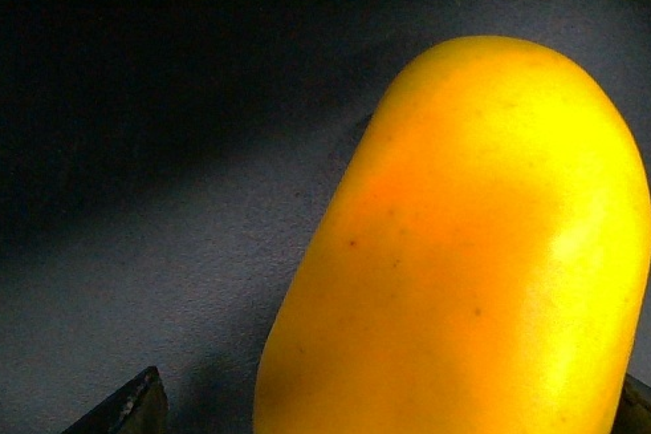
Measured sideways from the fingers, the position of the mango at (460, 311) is 0.4 inches right.
